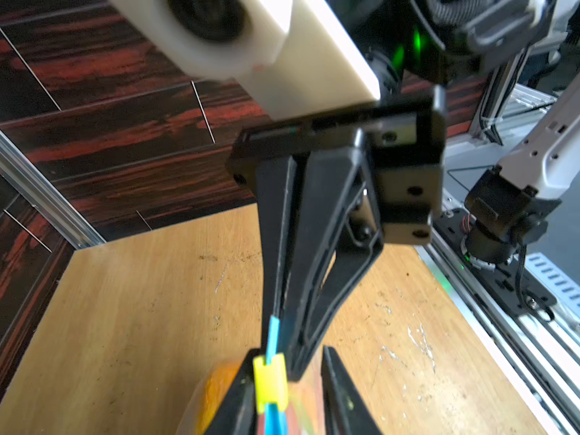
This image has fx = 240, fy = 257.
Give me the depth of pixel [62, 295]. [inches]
18.0 inches
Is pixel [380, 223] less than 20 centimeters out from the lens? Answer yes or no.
yes
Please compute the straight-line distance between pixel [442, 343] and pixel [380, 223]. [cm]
31.6 centimeters
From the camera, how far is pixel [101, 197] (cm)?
51.1 centimeters
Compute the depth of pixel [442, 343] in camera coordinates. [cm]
33.9 centimeters
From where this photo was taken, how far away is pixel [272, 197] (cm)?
9.9 centimeters
